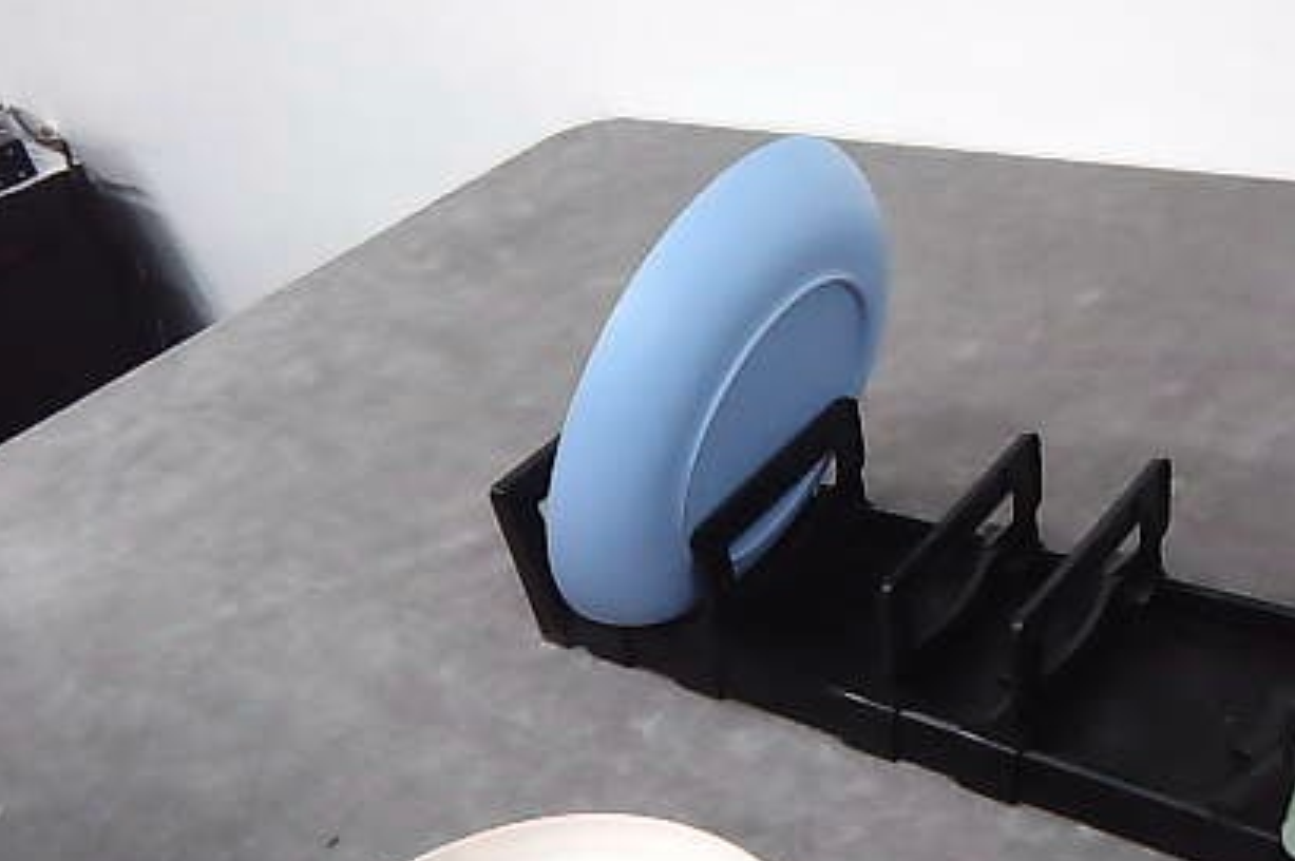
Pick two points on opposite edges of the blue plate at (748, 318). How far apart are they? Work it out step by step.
Actual size ≈ 18.2 cm
Edge pixels: (555, 576), (863, 182)
Apparent size = √((863 − 555)² + (576 − 182)²) = 500 px
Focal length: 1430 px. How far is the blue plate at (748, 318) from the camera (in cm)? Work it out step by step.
Depth = focal length × actual size / apparent size = 1430 × 18.2 / 500 = 52.1 cm
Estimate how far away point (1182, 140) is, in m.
0.845
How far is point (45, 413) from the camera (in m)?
1.731
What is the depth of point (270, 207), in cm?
152.0
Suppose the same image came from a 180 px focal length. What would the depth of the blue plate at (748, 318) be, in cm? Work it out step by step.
Depth = focal length × actual size / apparent size = 180 × 18.2 / 500 = 6.6 cm
